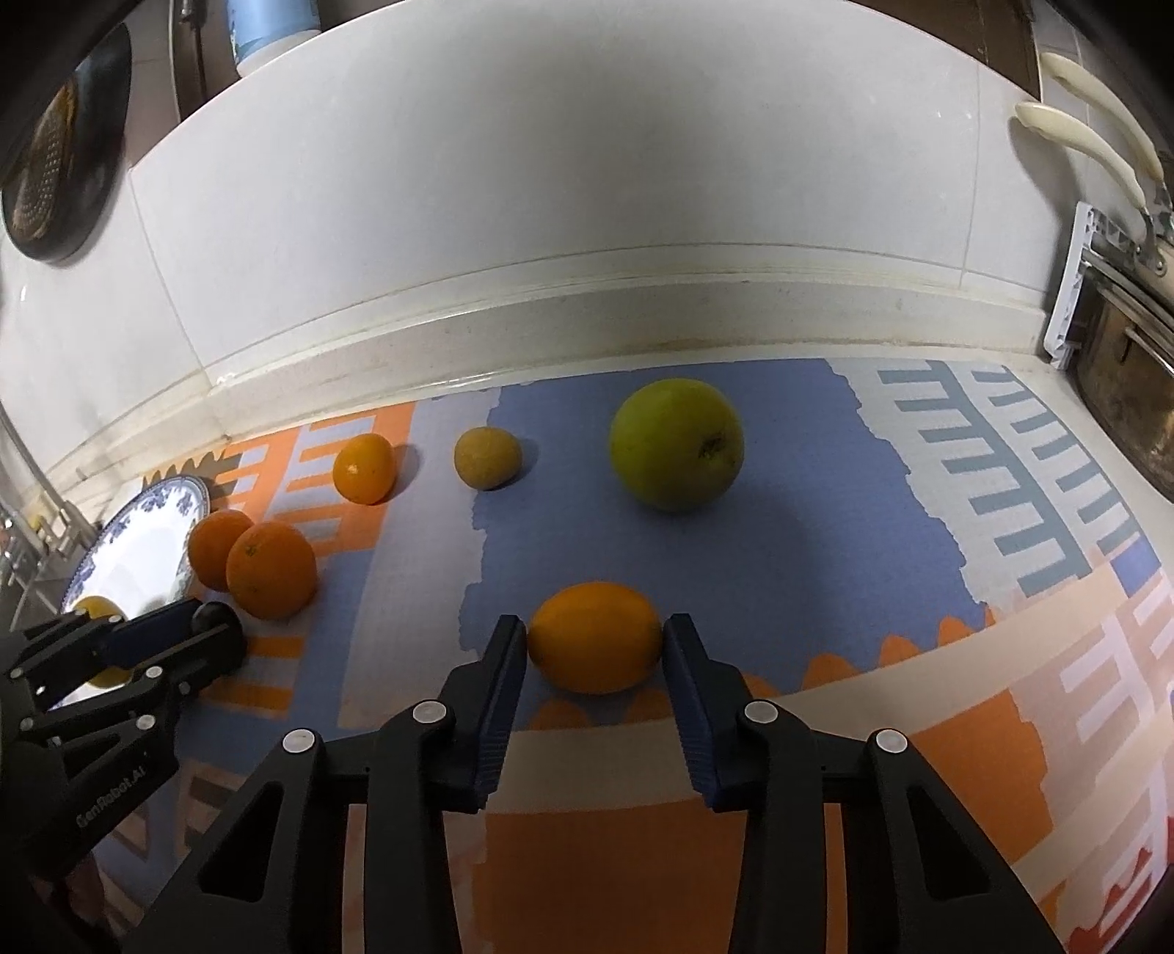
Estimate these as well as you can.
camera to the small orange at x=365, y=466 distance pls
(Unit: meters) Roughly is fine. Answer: Maybe 0.18 m.
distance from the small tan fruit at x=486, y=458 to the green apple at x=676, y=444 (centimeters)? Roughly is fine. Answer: It comes to 8 cm.
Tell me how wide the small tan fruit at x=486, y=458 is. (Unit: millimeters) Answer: Something like 30 mm.
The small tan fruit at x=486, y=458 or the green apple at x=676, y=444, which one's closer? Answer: The green apple.
